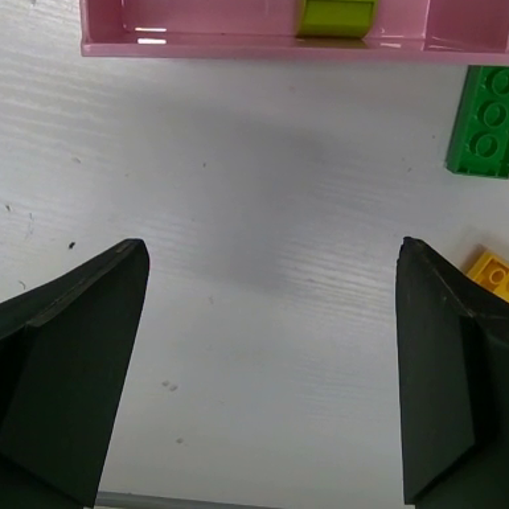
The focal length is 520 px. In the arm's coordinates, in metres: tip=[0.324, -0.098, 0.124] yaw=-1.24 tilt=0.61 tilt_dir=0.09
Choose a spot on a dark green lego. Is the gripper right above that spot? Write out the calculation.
Dark green lego: pixel (497, 91)
Where the gripper would land: (223, 164)
Error right in the image ≈ 0.137 m
Error up in the image ≈ 0.034 m
Image right, in the arm's axes = (cos(yaw), sin(yaw)) = (cos(-1.24), sin(-1.24)) = (0.325, -0.946)
Image up, in the arm's axes = (-sin(yaw), cos(yaw)) = (0.946, 0.325)
Move = error right * image right + error up * image up = 0.137 * (0.325, -0.946) + 0.034 * (0.946, 0.325) = (0.077, -0.119) m
Goal = tip + move = (0.324, -0.098) + (0.077, -0.119) = (0.401, -0.217) m
Distance to move = sqrt(0.077^2 + (-0.119)^2) = 0.142 m
Lined up (within 0.02 m)? 0.142 >= 0.02, so no
